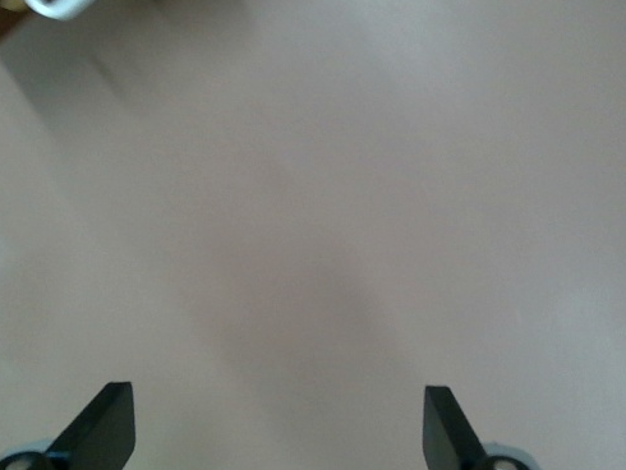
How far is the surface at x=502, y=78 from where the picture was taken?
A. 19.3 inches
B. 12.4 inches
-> A
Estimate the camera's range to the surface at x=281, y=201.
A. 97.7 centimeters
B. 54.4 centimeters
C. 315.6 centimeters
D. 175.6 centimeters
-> B
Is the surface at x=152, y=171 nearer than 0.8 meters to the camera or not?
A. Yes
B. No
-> A
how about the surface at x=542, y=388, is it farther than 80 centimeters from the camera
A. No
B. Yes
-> A
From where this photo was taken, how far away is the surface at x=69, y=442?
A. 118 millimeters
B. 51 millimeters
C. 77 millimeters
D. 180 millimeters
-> A
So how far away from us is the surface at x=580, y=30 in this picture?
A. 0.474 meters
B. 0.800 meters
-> A
